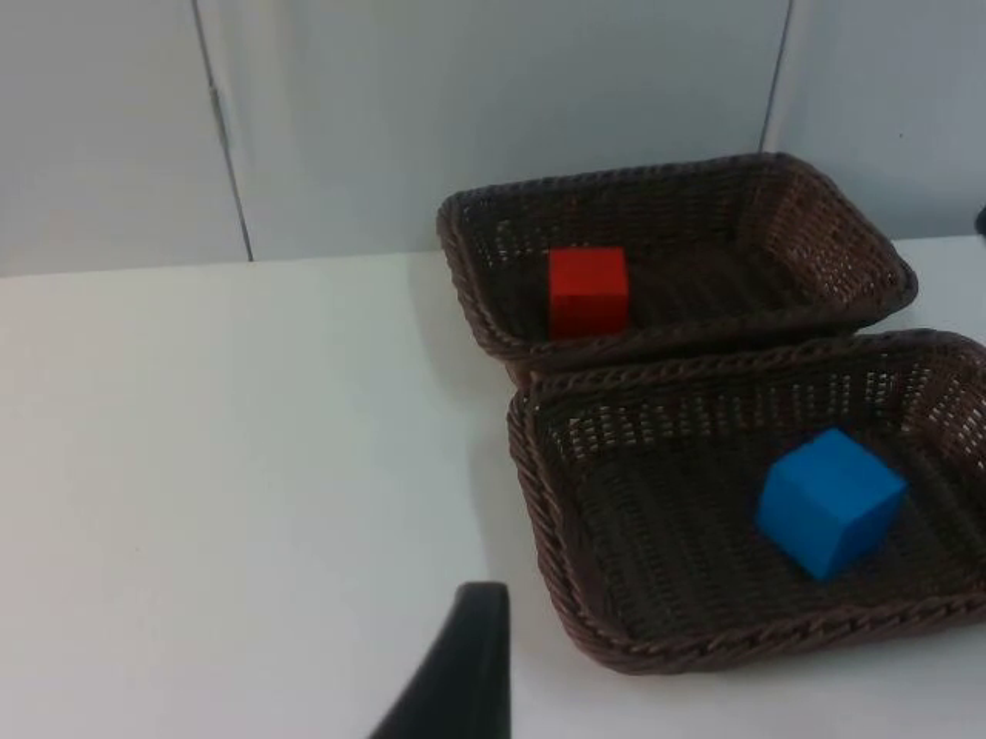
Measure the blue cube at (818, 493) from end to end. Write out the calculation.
Physical span ≈ 7.4 cm
Edges: (780, 460), (878, 545)
Span in the image = √((878 - 780)² + (545 - 460)²) = 130 px
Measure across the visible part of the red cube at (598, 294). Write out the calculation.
Physical span ≈ 4.9 cm
Edges: (550, 294), (627, 294)
Span in the image = 627 - 550 = 77 px
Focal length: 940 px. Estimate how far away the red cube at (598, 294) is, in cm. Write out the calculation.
Distance from the camera = focal length · physical span / span in the image = 940 · 4.9 / 77 = 59.8 cm
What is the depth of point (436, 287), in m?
0.723
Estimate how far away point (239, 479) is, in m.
0.576
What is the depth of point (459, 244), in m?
0.642
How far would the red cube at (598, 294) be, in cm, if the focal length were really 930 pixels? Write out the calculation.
Distance from the camera = focal length · physical span / span in the image = 930 · 4.9 / 77 = 59.2 cm
